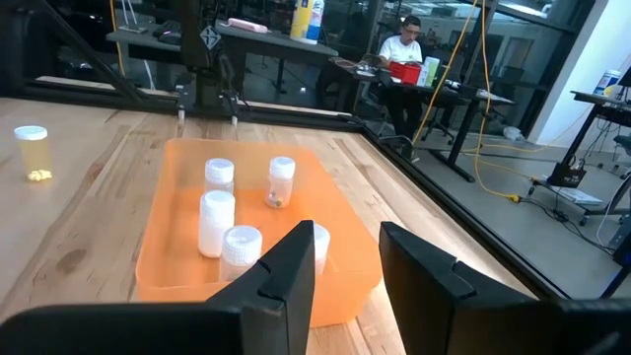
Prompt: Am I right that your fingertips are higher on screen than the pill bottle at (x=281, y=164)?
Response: no

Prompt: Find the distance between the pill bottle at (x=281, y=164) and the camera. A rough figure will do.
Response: 40 cm

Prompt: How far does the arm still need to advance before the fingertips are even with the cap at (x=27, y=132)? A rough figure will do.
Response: 25 cm

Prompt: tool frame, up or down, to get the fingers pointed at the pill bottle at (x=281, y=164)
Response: down

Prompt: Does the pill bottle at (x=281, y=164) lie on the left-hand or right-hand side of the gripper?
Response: left

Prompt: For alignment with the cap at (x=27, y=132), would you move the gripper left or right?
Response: left

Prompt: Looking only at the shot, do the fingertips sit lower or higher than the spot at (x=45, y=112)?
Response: lower

